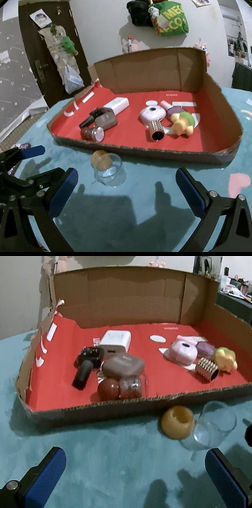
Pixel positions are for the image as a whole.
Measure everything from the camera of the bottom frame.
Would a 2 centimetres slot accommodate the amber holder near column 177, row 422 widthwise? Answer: No.
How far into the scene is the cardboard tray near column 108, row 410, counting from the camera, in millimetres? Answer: 154 millimetres.
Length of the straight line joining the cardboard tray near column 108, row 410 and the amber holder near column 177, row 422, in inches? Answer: 2.7 inches.
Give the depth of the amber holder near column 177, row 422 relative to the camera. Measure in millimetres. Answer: 164 millimetres.
